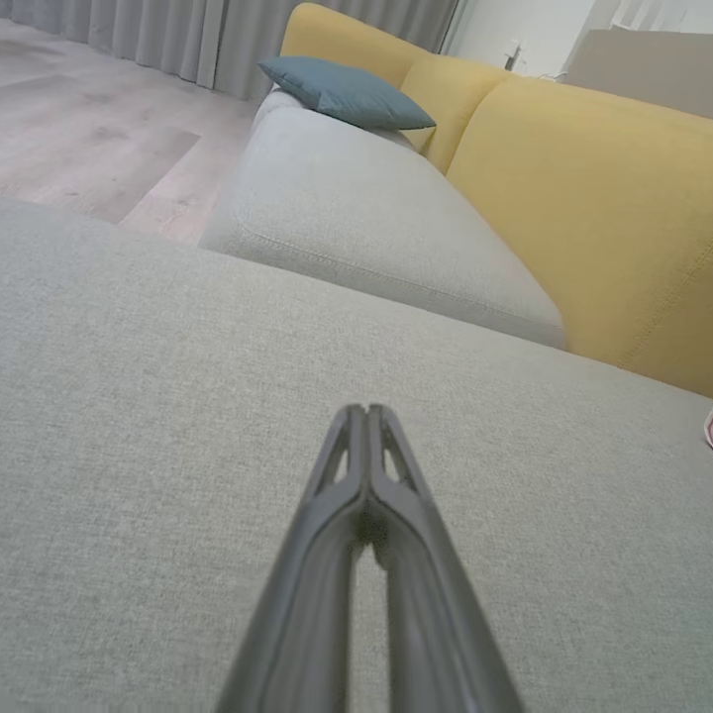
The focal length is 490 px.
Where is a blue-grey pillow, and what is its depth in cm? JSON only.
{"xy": [344, 91], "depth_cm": 156.6}
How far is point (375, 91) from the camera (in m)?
1.664
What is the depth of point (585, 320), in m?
0.790
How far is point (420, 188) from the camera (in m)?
1.038
